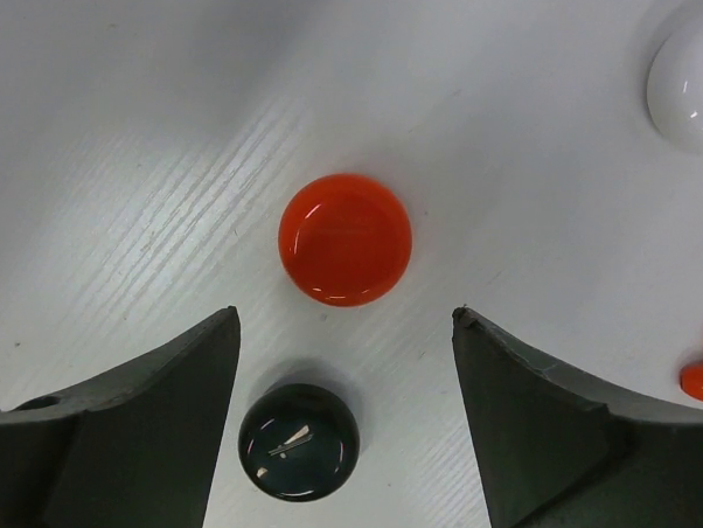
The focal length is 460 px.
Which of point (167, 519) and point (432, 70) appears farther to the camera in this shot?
point (432, 70)

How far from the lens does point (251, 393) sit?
0.624 ft

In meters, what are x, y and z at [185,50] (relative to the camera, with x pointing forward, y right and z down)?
(0.164, -0.060, -0.077)

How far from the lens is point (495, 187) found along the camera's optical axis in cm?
17.5

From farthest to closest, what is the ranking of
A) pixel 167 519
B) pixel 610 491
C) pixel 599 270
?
1. pixel 599 270
2. pixel 167 519
3. pixel 610 491

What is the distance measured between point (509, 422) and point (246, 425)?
0.113m

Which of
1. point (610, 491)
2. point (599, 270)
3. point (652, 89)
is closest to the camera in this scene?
point (610, 491)

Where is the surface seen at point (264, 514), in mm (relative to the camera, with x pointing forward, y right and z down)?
(202, -39, 112)

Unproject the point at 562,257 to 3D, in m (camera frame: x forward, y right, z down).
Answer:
(0.181, 0.084, -0.003)

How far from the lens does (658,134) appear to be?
172 mm

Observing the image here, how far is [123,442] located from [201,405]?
38 mm

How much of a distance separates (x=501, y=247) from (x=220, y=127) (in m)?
0.117

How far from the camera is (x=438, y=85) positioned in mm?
168

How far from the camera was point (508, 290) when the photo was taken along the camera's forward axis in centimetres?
18.3

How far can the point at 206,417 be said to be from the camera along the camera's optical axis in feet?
0.373

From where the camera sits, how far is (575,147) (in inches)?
6.79

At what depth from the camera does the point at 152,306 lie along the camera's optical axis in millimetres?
182

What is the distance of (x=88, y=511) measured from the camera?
0.067 metres

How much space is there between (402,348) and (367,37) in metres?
0.120

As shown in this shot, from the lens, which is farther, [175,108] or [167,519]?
[175,108]

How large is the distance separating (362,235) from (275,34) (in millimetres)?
79

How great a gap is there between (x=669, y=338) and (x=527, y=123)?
10.9cm

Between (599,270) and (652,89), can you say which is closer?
(652,89)
